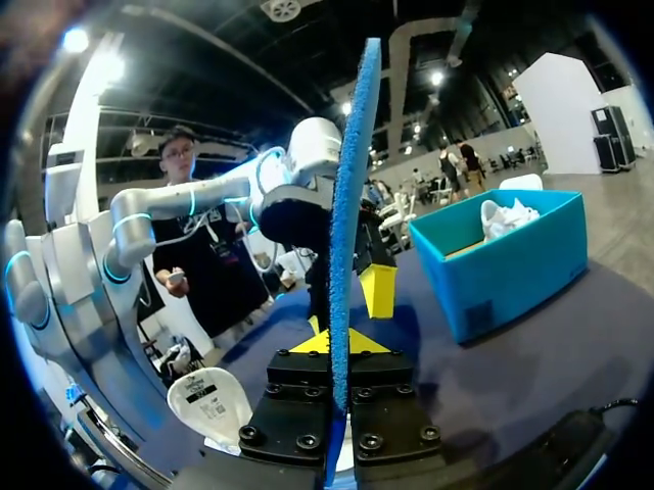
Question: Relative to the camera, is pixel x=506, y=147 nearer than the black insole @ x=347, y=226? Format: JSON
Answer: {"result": false}

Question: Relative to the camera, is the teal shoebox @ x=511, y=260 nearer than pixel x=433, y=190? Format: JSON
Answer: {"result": true}

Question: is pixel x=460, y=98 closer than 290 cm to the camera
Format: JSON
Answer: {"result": false}

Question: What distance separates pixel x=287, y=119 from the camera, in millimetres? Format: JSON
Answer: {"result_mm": 5519}

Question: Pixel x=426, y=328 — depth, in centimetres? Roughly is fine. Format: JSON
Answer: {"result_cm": 34}

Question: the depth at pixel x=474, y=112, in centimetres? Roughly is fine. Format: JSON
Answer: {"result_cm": 488}

